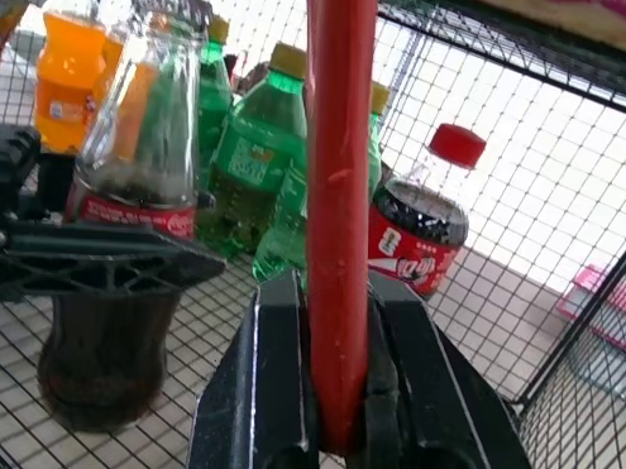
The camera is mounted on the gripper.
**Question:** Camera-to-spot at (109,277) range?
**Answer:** About 15.3 cm.

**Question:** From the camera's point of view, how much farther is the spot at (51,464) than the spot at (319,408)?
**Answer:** About 12.9 cm.

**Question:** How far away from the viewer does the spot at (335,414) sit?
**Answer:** About 6.3 cm.

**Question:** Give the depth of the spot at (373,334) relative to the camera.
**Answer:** About 7.2 cm.

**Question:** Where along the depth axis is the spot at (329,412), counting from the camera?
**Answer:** About 6.4 cm.

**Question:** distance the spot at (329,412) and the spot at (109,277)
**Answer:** About 11.2 cm.

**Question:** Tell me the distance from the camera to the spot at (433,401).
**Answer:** About 6.2 cm.

